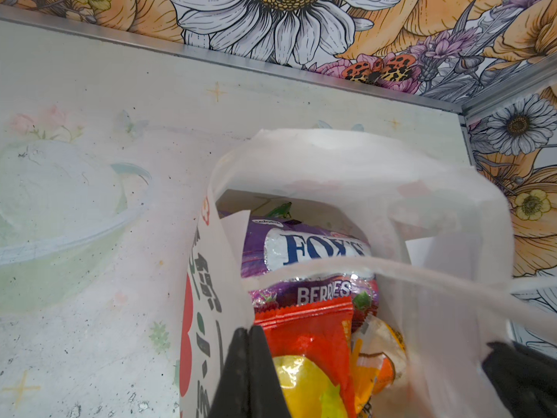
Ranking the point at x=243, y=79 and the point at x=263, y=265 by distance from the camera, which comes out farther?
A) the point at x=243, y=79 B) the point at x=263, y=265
A
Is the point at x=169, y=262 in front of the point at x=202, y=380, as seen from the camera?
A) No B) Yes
A
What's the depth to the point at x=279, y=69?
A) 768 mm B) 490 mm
B
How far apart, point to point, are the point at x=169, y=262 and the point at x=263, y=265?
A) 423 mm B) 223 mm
B
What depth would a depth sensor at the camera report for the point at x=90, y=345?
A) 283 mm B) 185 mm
A
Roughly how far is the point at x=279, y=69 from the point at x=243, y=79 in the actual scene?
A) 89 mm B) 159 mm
A
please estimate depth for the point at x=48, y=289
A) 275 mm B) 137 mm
A
